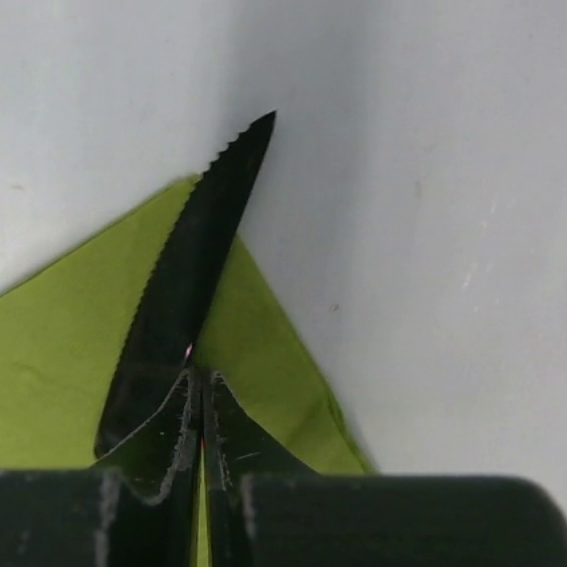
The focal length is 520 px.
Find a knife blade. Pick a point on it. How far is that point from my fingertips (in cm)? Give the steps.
Where the fingertips would meet: pixel (201, 382), depth ≈ 14.9 cm
Knife blade: pixel (180, 287), depth ≈ 14.0 cm
Ahead = object depth - fingertip depth = 14.0 - 14.9 = -0.9 cm
Right of the fingertips ≈ -0.6 cm
Down from the fingertips ≈ -2.6 cm
Distance = sqrt(ahead^2 + right^2 + down^2) = sqrt((-0.9)^2 + (-0.6)^2 + (-2.6)^2) = 2.8 cm
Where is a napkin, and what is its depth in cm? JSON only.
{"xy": [0, 387], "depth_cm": 17.5}
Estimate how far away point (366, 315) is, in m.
0.134
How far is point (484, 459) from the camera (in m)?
0.142
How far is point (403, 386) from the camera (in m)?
0.140
